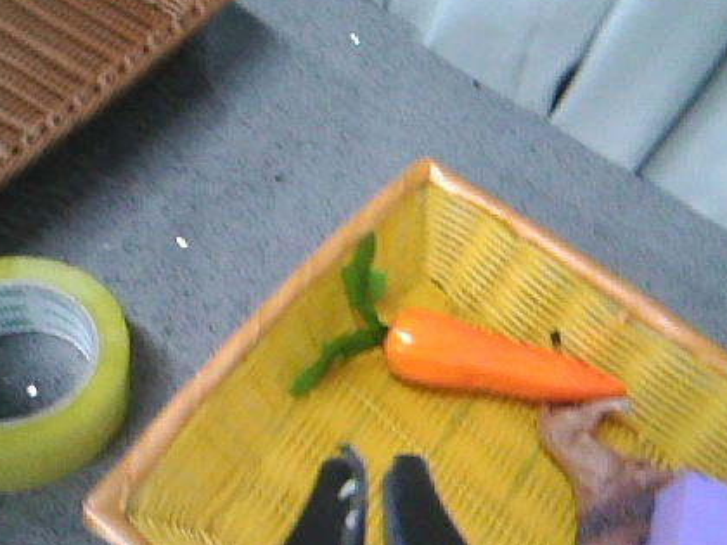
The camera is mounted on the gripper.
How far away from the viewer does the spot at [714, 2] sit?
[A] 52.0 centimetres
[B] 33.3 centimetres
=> A
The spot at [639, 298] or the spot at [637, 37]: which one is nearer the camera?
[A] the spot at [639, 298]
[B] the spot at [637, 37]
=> A
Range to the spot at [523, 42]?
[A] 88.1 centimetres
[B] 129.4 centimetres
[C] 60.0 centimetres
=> C
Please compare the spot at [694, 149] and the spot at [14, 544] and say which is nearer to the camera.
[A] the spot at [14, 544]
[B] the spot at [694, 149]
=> A
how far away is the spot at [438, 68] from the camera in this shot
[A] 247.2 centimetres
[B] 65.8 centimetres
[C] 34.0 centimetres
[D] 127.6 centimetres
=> B
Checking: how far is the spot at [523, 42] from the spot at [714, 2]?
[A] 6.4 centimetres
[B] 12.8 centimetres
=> B
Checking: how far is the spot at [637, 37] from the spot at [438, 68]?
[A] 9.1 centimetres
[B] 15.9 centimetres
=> B
